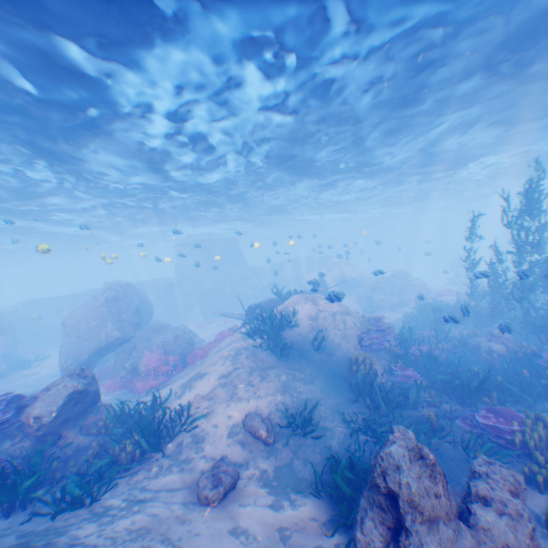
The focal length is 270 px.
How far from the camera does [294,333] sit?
43.5ft

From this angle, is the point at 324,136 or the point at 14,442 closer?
the point at 14,442

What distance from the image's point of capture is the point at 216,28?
812 centimetres

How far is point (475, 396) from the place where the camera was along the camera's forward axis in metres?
9.23

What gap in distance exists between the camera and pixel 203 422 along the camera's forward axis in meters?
8.77

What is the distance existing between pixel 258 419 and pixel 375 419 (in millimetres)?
3635

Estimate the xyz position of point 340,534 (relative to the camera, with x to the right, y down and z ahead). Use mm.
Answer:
(1298, 5100, 5359)

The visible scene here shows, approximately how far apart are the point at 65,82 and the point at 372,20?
34.1 feet

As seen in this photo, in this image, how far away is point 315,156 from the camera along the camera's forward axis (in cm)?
1869

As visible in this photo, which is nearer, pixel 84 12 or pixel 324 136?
pixel 84 12

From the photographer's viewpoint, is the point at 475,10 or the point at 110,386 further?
the point at 110,386

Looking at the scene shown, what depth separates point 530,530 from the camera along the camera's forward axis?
4.20 metres

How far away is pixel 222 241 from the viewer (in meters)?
41.0

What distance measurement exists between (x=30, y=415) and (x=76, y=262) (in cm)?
7138

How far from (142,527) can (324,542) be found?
137 inches

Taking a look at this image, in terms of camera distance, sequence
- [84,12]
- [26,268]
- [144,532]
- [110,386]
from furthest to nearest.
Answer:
[26,268]
[110,386]
[84,12]
[144,532]

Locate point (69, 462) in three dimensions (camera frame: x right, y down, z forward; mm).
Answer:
(-5814, 5375, 7801)

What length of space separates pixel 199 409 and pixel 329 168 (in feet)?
62.3

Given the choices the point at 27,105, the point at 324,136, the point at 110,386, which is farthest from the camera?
the point at 324,136

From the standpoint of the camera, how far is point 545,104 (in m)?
15.3

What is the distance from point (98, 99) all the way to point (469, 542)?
51.8 feet

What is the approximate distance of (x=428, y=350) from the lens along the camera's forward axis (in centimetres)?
1223

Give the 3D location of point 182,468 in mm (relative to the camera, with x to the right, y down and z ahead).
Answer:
(-2458, 5251, 7387)
